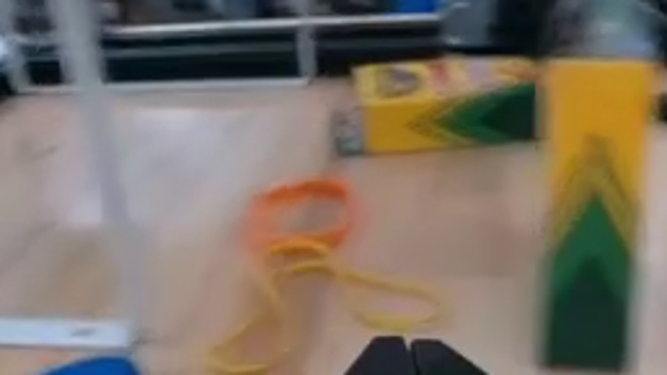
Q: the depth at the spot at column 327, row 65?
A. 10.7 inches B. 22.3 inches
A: B
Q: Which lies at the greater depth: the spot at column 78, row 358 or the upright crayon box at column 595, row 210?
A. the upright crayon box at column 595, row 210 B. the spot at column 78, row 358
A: B
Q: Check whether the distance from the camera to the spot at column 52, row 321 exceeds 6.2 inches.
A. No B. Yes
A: B
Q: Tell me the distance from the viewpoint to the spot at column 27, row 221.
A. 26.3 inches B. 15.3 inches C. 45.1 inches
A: B
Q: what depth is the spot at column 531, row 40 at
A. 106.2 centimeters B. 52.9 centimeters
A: B
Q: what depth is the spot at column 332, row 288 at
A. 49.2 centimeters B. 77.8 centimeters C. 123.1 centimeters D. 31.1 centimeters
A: D
